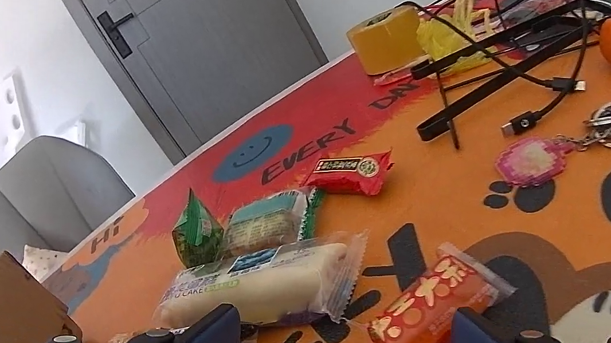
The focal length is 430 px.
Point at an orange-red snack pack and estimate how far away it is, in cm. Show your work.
Pixel: (345, 173)
Opposite edges: (346, 158), (350, 193)
Span in pixels = √((350 − 346)² + (193 − 158)²) = 35 px
Real span ≈ 2.3 cm
Depth = focal length × real span ÷ span in pixels = 430 × 2.3 ÷ 35 = 28.3 cm
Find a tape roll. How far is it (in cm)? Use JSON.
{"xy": [383, 41], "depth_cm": 40.8}
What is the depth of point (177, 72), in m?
1.723
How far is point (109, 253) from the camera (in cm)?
42.0
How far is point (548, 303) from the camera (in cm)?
15.9
